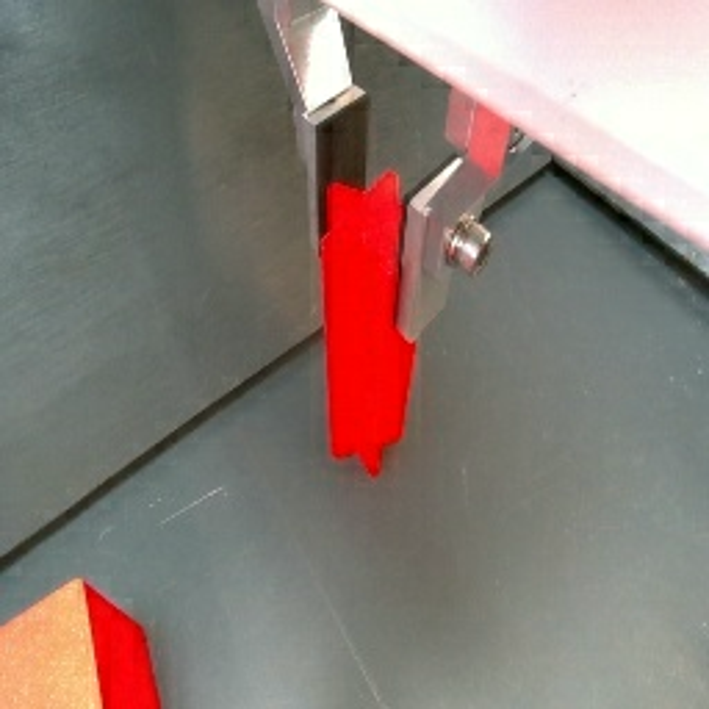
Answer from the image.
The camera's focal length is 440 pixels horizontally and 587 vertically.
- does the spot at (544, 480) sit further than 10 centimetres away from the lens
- Yes
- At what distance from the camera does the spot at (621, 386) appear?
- 22.2 centimetres
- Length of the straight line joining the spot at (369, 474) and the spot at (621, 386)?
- 13.7 centimetres
